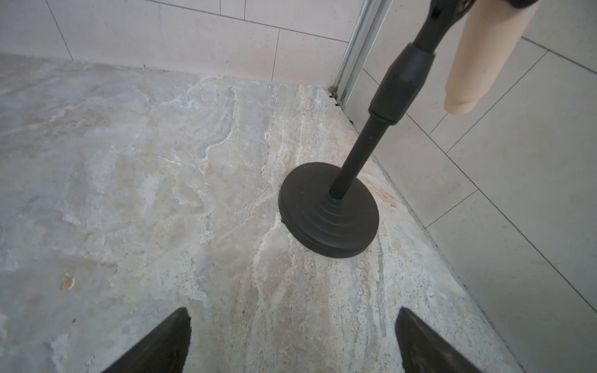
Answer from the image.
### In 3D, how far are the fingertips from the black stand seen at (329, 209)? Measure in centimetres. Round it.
14

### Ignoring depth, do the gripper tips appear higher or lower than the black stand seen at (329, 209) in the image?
lower

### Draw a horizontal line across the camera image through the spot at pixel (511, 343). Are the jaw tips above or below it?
above

